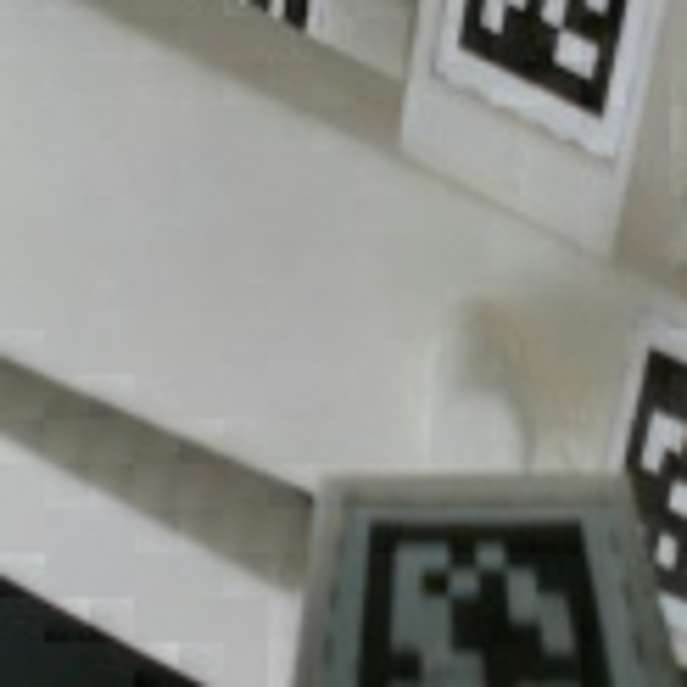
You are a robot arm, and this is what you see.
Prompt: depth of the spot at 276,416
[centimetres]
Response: I'd estimate 12.5 cm.

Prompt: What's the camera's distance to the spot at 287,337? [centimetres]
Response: About 12.3 cm.

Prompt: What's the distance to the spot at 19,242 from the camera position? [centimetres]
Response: About 12.4 cm.

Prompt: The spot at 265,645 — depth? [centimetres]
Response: Its depth is about 21.2 cm.

